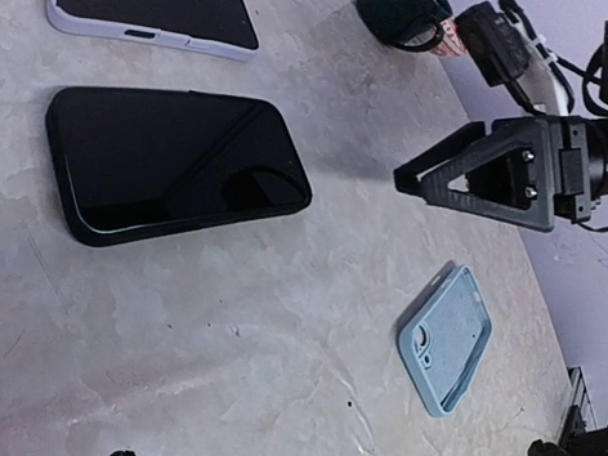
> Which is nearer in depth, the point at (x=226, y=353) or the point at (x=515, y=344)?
point at (x=226, y=353)
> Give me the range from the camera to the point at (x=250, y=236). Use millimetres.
247
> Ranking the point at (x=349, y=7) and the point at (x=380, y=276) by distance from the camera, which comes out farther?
point at (x=349, y=7)
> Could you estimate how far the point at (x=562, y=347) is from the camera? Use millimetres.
673
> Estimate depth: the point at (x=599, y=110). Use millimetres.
276
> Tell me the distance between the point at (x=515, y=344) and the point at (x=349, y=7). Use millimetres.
434
